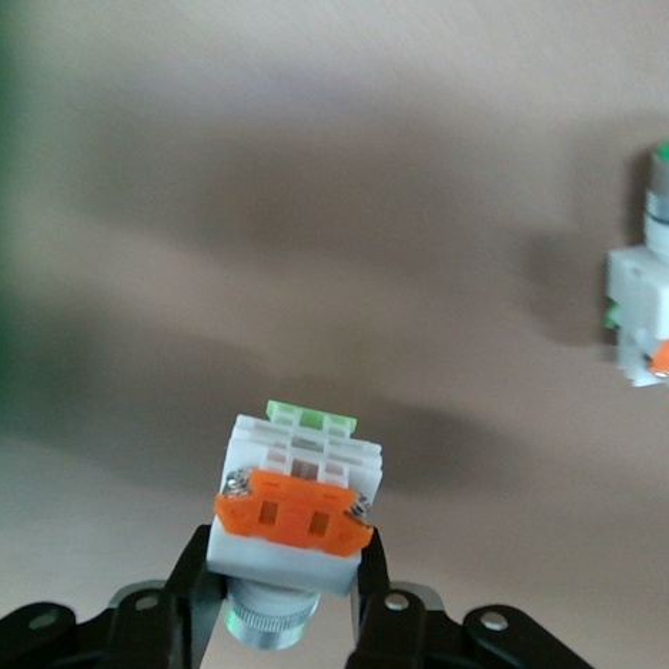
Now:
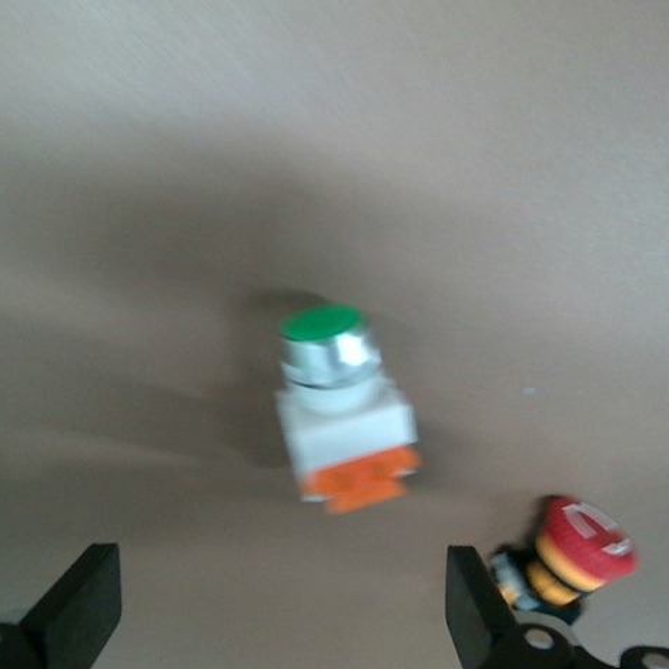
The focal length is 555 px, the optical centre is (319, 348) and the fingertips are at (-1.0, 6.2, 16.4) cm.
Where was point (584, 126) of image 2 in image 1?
out of view
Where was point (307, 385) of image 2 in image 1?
out of view
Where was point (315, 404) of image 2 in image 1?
out of view
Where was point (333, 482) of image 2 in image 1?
out of view
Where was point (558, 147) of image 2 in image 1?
out of view
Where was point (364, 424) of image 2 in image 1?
out of view
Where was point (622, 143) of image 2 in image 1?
out of view
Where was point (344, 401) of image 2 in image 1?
out of view
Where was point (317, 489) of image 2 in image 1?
[668, 367]
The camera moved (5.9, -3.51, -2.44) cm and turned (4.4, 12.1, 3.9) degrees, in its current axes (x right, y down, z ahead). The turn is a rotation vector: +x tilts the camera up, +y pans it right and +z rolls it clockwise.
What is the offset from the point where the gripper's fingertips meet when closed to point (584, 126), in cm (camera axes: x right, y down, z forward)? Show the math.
Same point in image 1: out of view, so can't triangulate
Depth ≈ 18.0 cm
Right of the camera = (x − centre x) × depth / focal length = (584 − 319) × 18.0 / 555 = 8.6 cm
Down from the camera = (y − centre y) × depth / focal length = (126 − 348) × 18.0 / 555 = -7.2 cm
Offset = (right, down, depth) − fingertips = (8.6, -7.2, 18.0) − (-1.0, 6.2, 16.4) = (9.6, -13.4, 1.6) cm
If I closed now, would that point be between the fingertips? no
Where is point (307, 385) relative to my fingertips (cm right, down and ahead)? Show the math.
Same point in image 1: out of view, so can't triangulate
Depth ≈ 17.6 cm
Right of the camera = (x − centre x) × depth / focal length = (307 − 319) × 17.6 / 555 = -0.4 cm
Down from the camera = (y − centre y) × depth / focal length = (385 − 348) × 17.6 / 555 = 1.2 cm
Offset = (right, down, depth) − fingertips = (-0.4, 1.2, 17.6) − (-1.0, 6.2, 16.4) = (0.6, -5.0, 1.2) cm
If I closed now, would that point be between the fingertips? no
